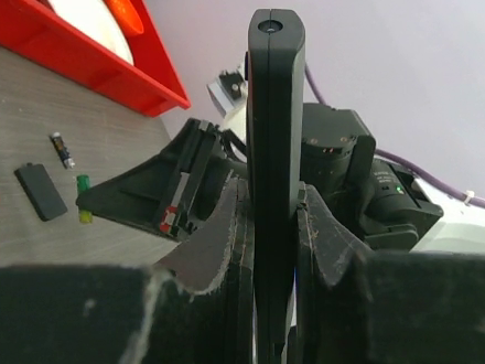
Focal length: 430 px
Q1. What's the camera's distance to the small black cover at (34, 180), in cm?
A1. roughly 41.5cm

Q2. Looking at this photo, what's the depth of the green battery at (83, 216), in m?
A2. roughly 0.358m

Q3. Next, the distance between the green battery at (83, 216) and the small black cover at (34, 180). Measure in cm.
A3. roughly 9.7cm

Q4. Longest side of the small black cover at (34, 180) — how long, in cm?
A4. roughly 5.8cm

